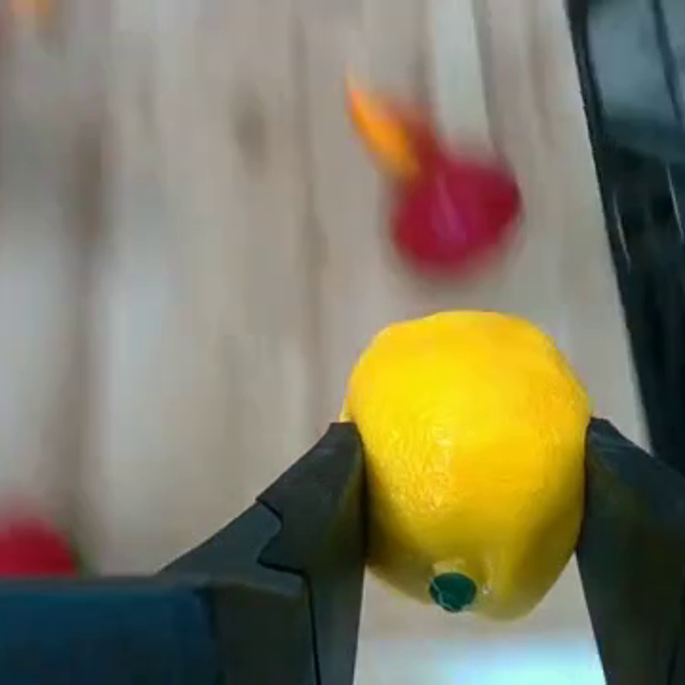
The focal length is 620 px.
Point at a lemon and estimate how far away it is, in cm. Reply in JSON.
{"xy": [467, 408], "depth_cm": 9.3}
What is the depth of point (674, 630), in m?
0.064
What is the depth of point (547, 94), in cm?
43.2
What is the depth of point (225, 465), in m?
0.260
